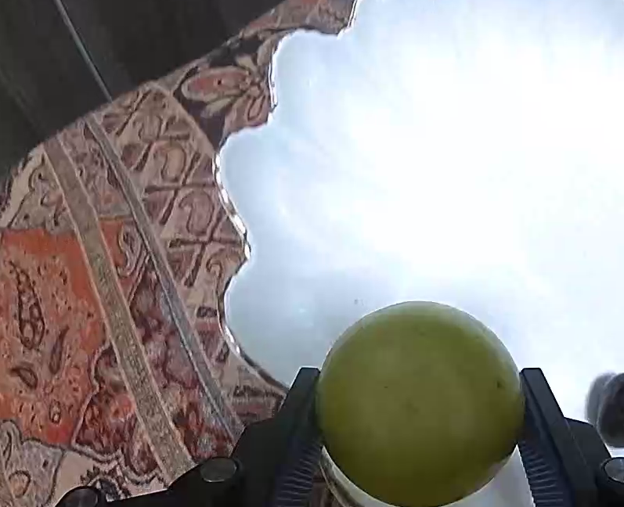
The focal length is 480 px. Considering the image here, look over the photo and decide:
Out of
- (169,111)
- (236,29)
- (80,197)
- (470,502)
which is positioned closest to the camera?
(470,502)

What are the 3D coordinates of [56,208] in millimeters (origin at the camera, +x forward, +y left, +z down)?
(262, 157, -26)

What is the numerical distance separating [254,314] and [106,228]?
0.142m

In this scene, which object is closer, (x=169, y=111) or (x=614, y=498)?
(x=614, y=498)

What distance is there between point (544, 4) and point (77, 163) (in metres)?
0.290

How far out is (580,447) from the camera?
7.2cm

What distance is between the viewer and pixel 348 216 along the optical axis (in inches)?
7.99

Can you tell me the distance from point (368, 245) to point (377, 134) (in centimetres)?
5.5

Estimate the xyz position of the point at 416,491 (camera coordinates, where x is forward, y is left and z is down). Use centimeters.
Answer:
(8.5, -1.9, 4.7)

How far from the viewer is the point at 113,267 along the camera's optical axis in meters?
0.237

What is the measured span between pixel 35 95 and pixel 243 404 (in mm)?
280

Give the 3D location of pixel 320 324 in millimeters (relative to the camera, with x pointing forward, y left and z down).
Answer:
(170, -3, 25)

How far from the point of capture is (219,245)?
233 mm

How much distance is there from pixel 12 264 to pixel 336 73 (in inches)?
8.45

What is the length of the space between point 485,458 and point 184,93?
0.273 meters

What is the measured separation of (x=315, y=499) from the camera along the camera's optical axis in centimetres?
17.6

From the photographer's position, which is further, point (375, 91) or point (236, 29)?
point (236, 29)

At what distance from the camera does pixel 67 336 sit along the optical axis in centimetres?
22.3

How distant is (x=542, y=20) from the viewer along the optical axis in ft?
0.713

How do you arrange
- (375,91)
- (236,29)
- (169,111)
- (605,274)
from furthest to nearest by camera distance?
(236,29)
(169,111)
(375,91)
(605,274)

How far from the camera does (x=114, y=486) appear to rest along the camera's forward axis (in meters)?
0.186

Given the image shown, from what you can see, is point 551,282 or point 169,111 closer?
point 551,282

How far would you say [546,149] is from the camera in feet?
0.741
